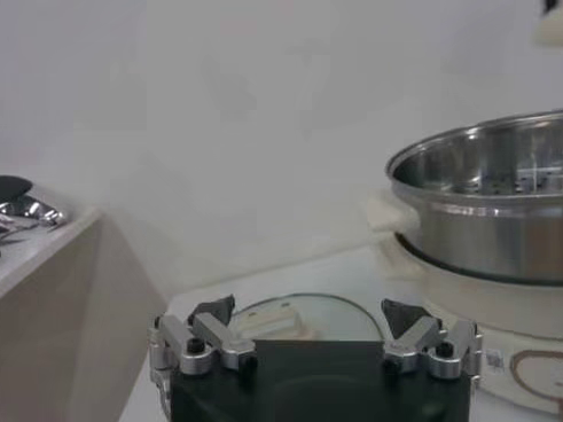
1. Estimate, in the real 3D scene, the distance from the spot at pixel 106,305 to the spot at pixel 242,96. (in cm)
50.8
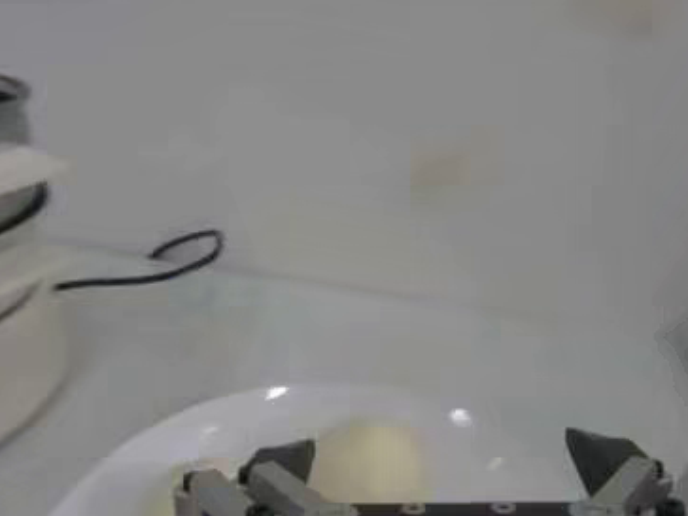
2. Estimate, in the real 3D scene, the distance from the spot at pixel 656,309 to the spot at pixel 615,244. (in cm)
8.9
